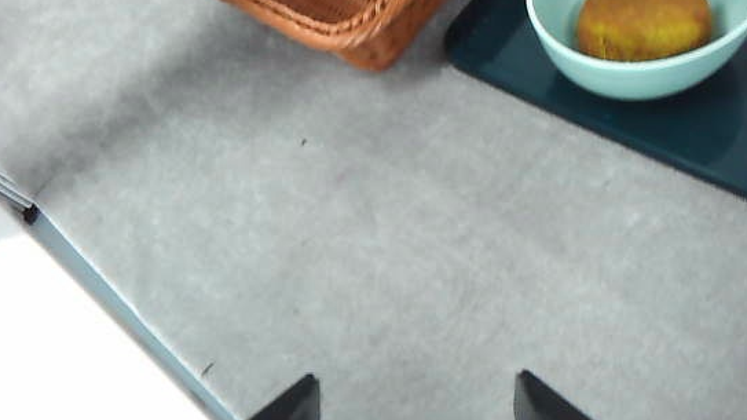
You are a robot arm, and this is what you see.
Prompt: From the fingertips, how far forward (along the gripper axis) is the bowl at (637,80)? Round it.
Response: Around 22 centimetres to go.

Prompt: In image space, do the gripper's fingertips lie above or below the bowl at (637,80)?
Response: The gripper's fingertips appear below the bowl at (637,80) in the picture.

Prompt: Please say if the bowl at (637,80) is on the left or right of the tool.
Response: I'd say right.

